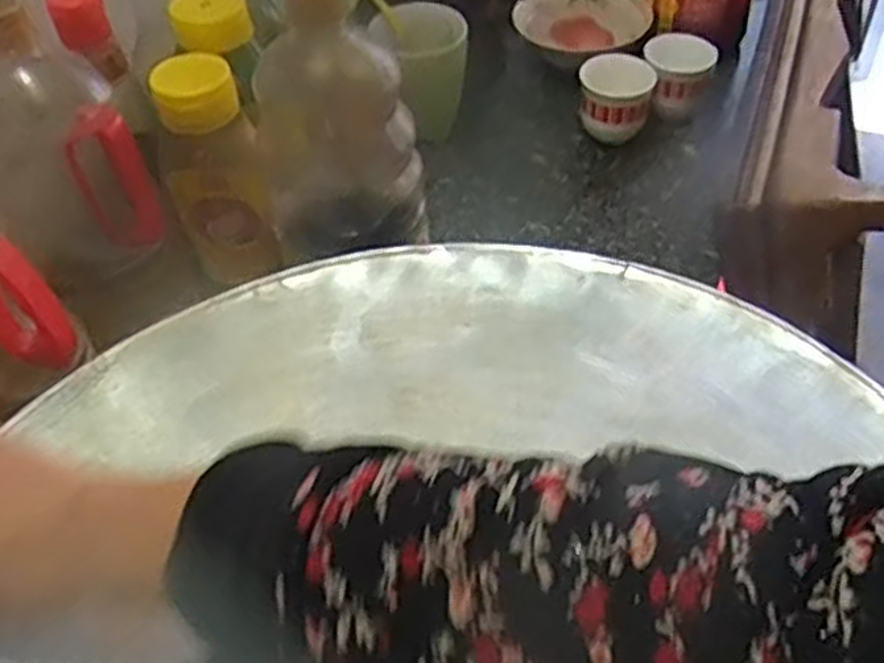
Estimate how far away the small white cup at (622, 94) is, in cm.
88.7
